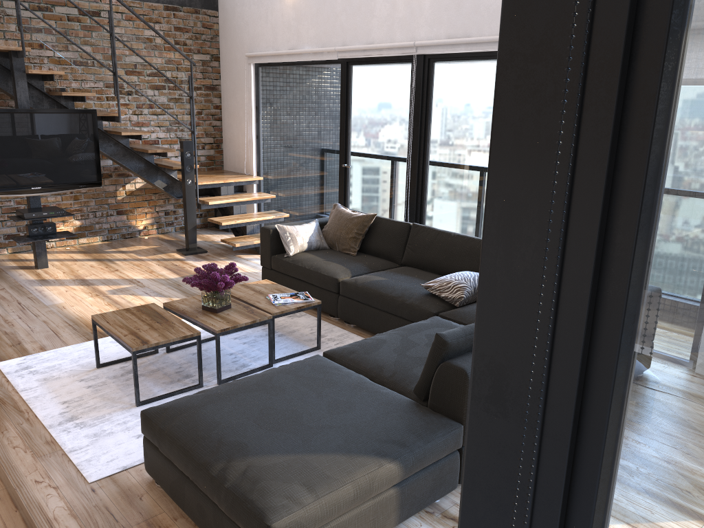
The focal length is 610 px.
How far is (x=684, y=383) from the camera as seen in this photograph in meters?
0.59

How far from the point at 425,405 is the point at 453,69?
332cm

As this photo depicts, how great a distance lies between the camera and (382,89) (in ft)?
18.8

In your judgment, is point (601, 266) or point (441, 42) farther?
point (441, 42)

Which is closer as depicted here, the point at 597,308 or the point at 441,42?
the point at 597,308

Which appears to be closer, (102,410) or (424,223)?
(102,410)

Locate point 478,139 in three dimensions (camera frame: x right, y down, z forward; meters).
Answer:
(1.05, -1.10, 5.03)

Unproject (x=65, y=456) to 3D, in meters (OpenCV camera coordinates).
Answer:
(-1.36, 0.87, 2.89)

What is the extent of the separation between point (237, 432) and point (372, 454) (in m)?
0.54

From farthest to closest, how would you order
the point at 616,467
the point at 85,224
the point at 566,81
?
the point at 85,224 > the point at 616,467 > the point at 566,81

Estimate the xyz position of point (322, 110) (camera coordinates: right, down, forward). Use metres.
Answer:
(-0.31, -1.71, 6.40)

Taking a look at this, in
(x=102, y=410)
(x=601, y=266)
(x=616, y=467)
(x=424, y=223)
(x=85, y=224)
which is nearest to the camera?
(x=601, y=266)

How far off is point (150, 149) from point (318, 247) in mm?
2332

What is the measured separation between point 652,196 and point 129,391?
343 centimetres

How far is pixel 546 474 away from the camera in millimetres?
683

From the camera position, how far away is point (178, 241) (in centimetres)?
720

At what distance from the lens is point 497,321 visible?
69 centimetres

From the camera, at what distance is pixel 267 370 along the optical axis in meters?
3.05

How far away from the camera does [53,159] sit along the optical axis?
568cm

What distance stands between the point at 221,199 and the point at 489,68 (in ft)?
11.0

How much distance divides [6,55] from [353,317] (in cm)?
407

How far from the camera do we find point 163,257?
21.3 feet

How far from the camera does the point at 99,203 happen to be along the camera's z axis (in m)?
6.98
